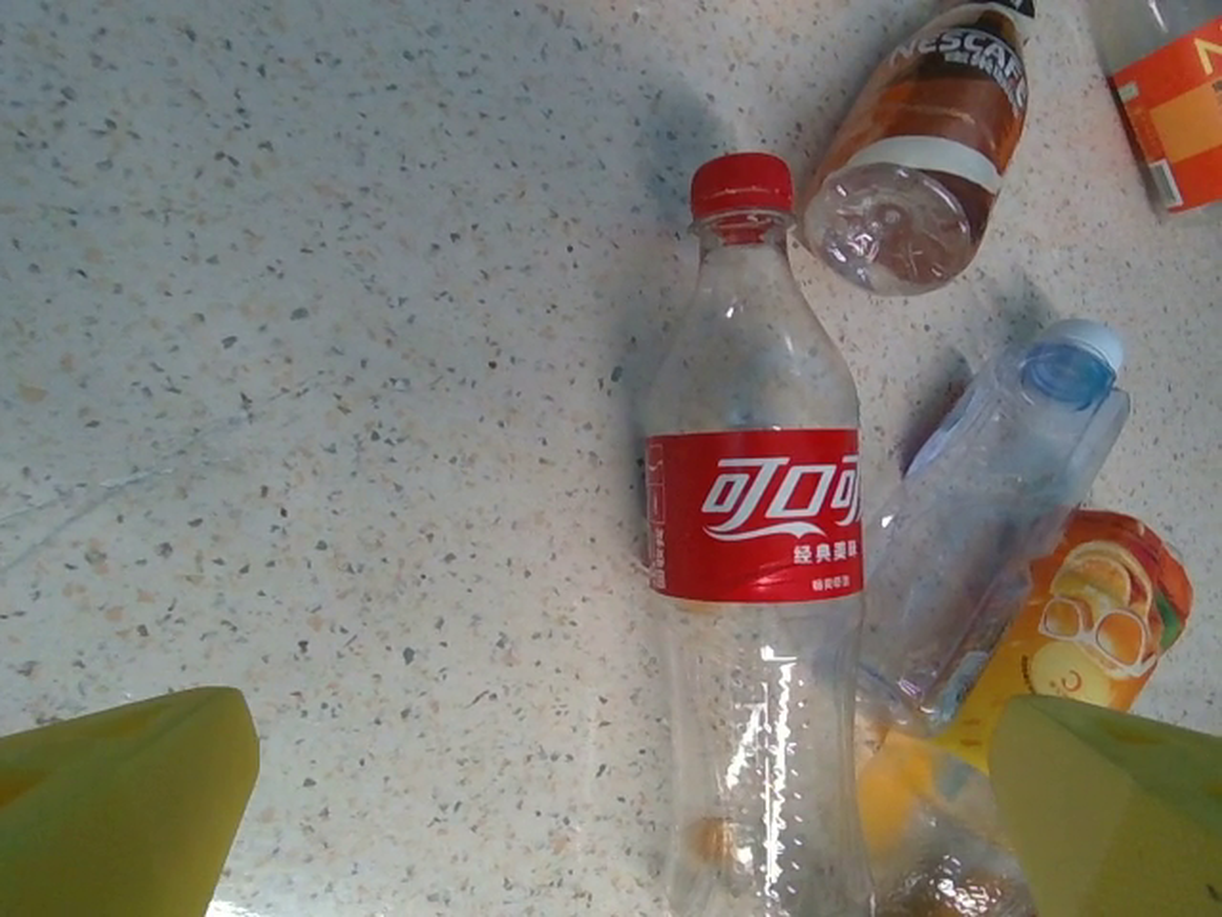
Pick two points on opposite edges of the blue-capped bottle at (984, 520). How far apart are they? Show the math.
True size ~ 5.6 cm
Edge pixels: (907, 474), (1042, 554)
Size in pixels = sqrt((1042 - 907)**2 + (554 - 474)**2) = 157 px
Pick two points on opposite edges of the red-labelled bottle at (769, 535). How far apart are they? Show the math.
True size ~ 5.7 cm
Edge pixels: (651, 539), (859, 533)
Size in pixels = sqrt((859 - 651)**2 + (539 - 533)**2) = 208 px
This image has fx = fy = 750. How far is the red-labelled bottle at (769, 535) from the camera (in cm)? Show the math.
Distance = focal length * true size / size in pixels = 750 * 5.7 / 208 = 20.6 cm
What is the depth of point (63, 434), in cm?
17.0
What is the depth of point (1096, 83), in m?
0.367
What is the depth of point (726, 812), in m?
0.226
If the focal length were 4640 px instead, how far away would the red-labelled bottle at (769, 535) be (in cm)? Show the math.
Distance = focal length * true size / size in pixels = 4640 * 5.7 / 208 = 127.2 cm
